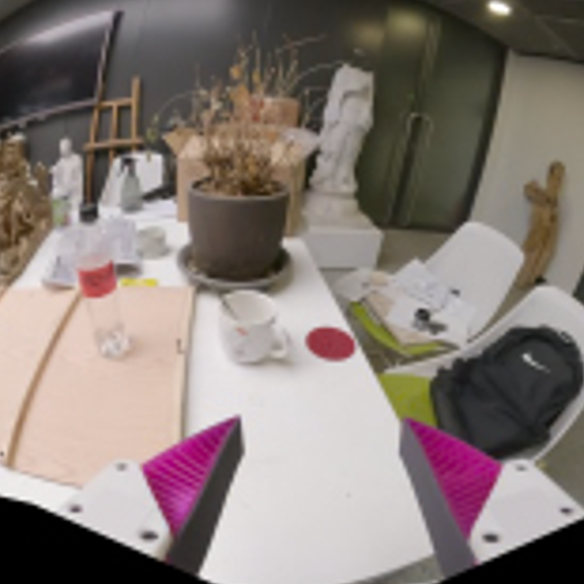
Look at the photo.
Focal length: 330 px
Can you estimate how far the point at 551,152 is from the white table at 299,446, in cm? Tell me briefly.
approx 375.9 cm
What depth does the camera see the white table at 299,446 at, in cm? Tell me briefly.
Depth: 39.6 cm.
i need the depth for the point at 487,254
Measure in cm. Tell me briefly.
Close to 115.8 cm.
Is the camera closer to the point at 551,152 than to the point at 303,284? Answer yes or no.
No
Estimate how far the point at 416,325 lies from the point at 386,186 in the physical scene. Measure in cm. Tell me briefly.
Around 257.8 cm.
As seen in the photo, which lies farther from the camera: the point at 54,307 or the point at 495,303? Tell me briefly.
Probably the point at 495,303.
